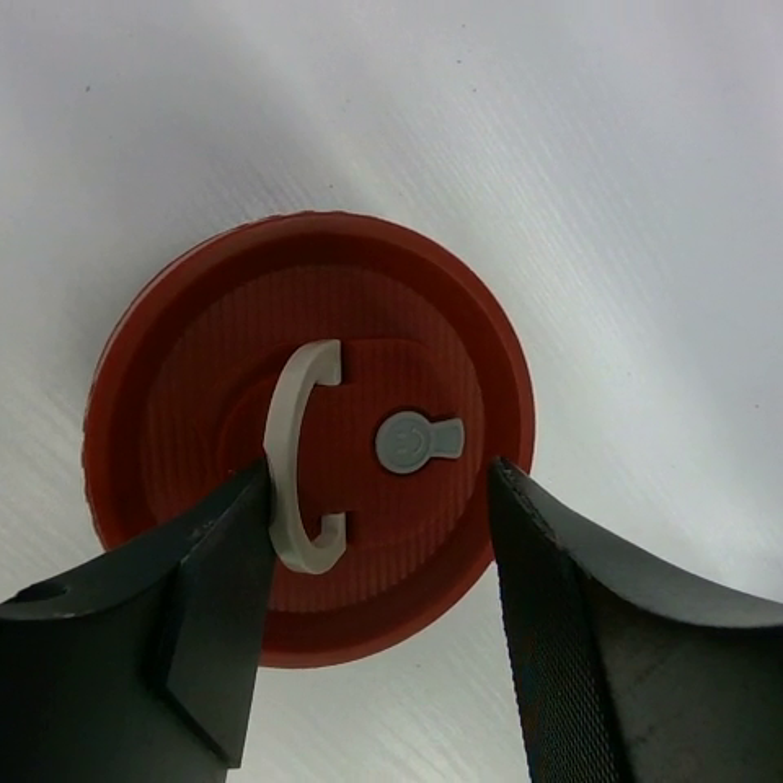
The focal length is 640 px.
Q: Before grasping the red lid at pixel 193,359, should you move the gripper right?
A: No
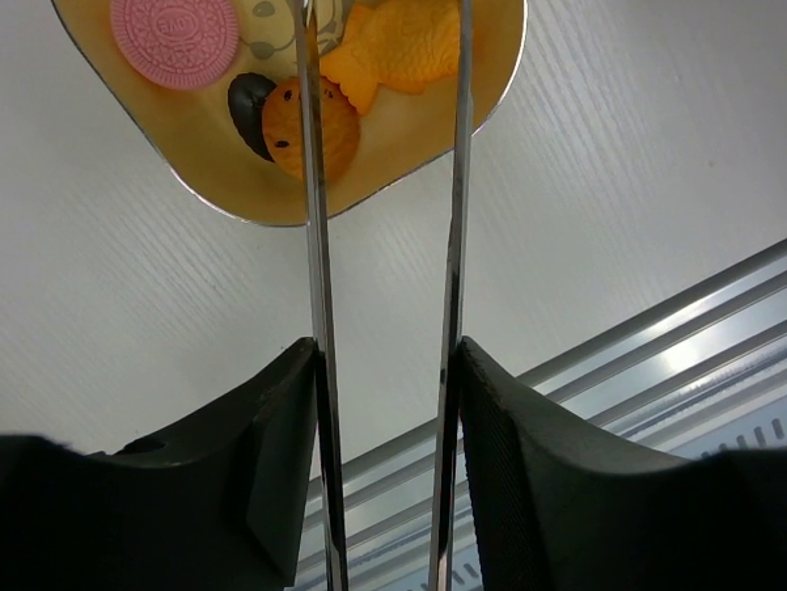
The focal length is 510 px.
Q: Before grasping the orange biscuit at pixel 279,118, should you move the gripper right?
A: No
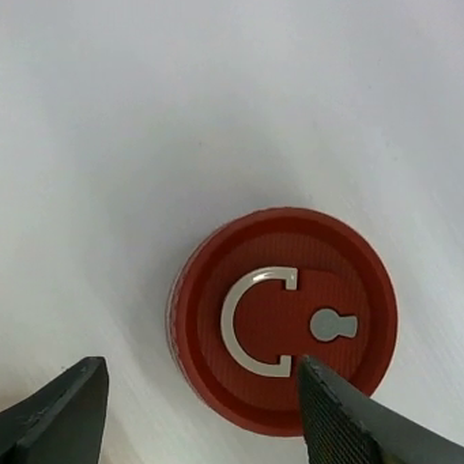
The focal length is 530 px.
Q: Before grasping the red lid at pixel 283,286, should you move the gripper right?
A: Yes
